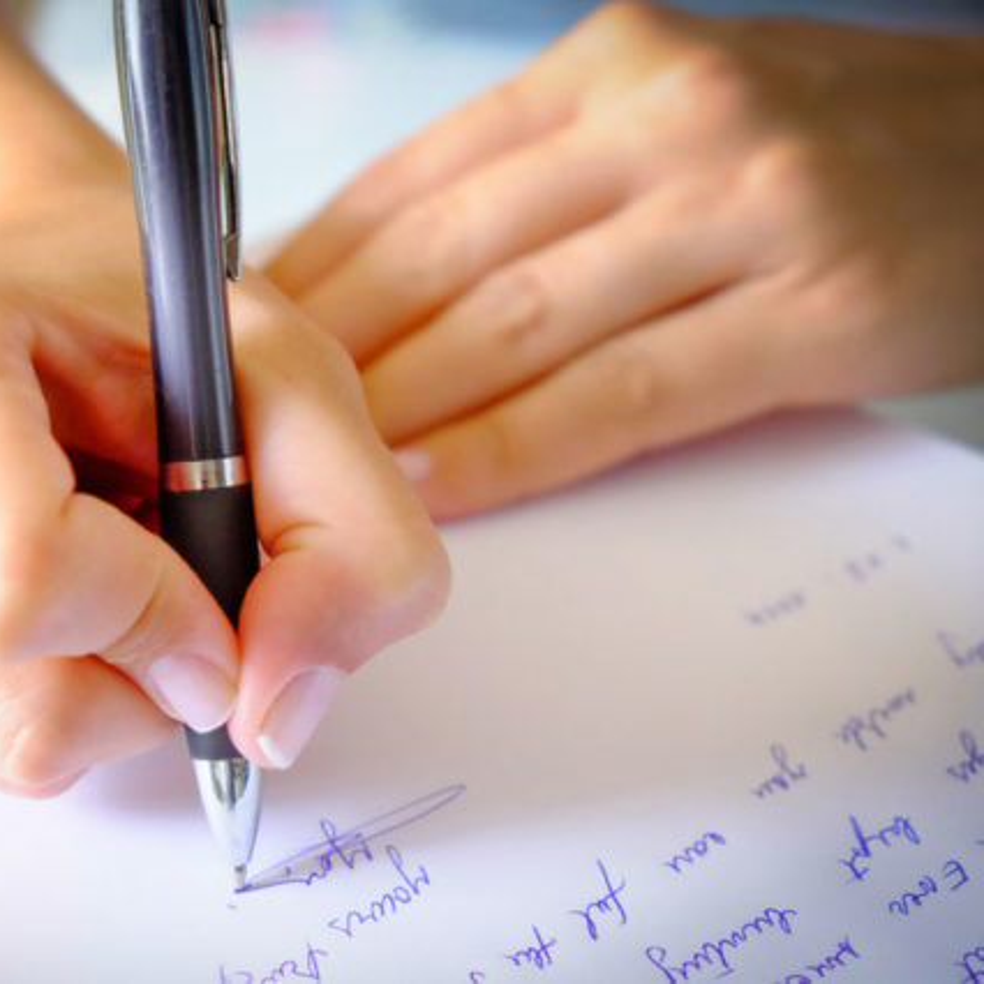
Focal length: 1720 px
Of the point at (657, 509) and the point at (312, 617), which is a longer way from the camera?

the point at (657, 509)

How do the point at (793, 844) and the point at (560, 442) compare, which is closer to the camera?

the point at (793, 844)

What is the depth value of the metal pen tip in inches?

around 8.7in

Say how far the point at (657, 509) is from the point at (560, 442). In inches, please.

around 0.8in

